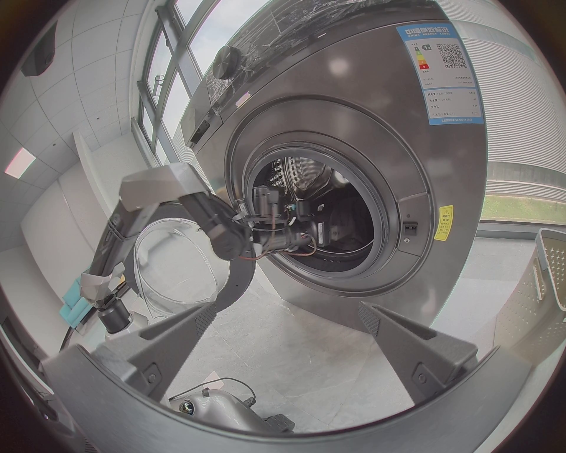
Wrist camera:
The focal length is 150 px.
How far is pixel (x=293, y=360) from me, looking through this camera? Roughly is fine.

Roughly 456 millimetres.

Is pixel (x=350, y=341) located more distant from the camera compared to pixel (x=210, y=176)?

Yes.

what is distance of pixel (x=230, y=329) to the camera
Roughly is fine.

Roughly 626 millimetres.

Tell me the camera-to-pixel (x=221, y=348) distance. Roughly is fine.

Roughly 537 millimetres.

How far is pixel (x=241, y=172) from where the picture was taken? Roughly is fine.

Roughly 309 millimetres.

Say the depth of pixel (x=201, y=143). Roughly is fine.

Roughly 295 millimetres.

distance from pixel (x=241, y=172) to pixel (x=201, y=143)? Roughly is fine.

Roughly 120 millimetres.

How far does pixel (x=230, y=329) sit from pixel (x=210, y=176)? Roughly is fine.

Roughly 675 millimetres.

